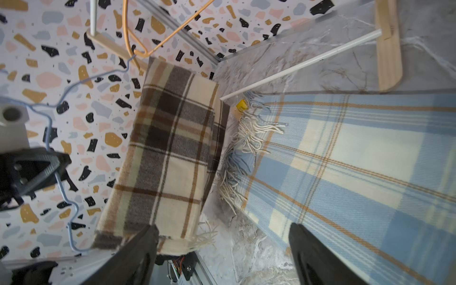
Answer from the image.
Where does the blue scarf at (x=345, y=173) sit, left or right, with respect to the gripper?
Right.

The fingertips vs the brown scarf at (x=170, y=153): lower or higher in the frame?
Lower.

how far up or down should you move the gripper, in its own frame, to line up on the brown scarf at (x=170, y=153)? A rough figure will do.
8 centimeters down.

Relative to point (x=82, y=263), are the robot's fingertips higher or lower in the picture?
Higher.

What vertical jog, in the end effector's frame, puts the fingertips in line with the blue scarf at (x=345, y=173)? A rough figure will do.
8 centimeters down.

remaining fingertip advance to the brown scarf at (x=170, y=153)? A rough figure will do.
About 23 centimeters.

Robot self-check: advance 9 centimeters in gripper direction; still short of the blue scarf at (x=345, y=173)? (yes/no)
Yes.

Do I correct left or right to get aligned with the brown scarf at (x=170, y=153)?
Left.

